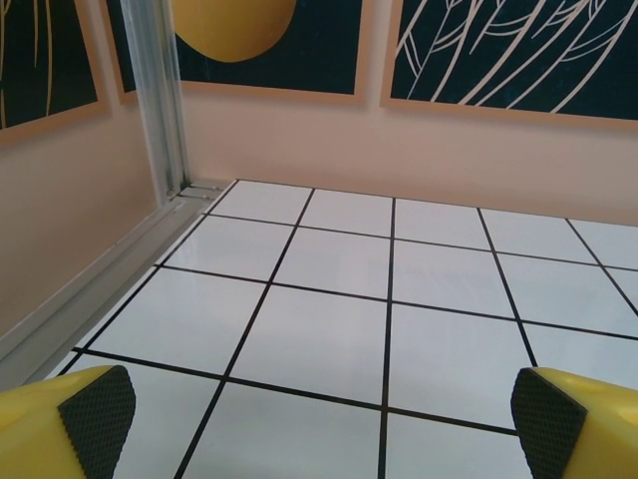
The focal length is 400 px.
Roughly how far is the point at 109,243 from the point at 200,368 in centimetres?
24.2

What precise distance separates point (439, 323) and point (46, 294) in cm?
33.9

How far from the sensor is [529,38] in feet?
1.29

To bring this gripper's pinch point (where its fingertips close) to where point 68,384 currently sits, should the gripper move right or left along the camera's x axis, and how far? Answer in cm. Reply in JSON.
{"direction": "left", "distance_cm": 5.3}

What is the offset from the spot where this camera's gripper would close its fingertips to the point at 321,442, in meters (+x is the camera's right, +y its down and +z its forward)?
(0.001, 0.075, 0.120)

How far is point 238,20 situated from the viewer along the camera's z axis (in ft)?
1.43

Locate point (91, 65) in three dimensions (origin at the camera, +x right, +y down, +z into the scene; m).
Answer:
(-0.220, -0.172, 0.380)

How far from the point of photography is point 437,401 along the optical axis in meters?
0.24

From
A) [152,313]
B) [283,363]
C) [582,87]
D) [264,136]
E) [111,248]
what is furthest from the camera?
[264,136]

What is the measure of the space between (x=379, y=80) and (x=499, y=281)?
252mm

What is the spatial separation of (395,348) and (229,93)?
36.4cm

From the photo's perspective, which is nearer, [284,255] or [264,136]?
[284,255]

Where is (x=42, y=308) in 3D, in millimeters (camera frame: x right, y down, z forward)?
(-208, 51, 295)

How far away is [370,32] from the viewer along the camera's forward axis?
417mm

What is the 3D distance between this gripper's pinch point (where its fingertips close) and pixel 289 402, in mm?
154

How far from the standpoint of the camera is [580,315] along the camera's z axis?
0.31m

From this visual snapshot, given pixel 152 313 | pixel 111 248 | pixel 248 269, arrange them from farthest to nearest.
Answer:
pixel 111 248 → pixel 248 269 → pixel 152 313

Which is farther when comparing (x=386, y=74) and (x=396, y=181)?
(x=396, y=181)

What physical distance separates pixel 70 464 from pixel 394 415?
0.19m

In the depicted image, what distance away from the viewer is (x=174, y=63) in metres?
0.46

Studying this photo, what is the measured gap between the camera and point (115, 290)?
31.9 cm

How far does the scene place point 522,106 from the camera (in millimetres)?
424

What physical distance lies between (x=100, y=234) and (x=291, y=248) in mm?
207

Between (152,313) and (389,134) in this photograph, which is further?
(389,134)

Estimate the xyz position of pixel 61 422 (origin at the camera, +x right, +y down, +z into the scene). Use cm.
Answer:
(-4.6, 3.3, 7.0)

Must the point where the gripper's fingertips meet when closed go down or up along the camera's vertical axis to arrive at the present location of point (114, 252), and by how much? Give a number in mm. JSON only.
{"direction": "up", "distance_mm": 24}

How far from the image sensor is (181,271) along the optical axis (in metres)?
0.34
